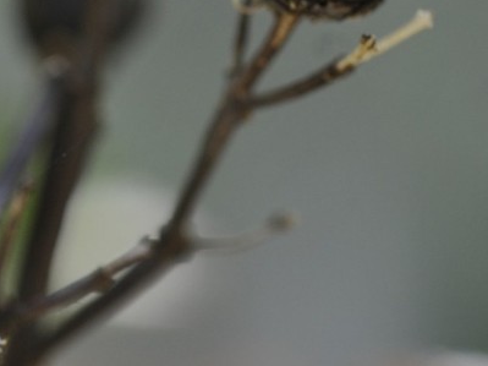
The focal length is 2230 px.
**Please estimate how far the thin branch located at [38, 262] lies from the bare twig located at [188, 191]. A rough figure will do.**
11 millimeters

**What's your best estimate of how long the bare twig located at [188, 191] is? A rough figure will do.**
22 millimeters

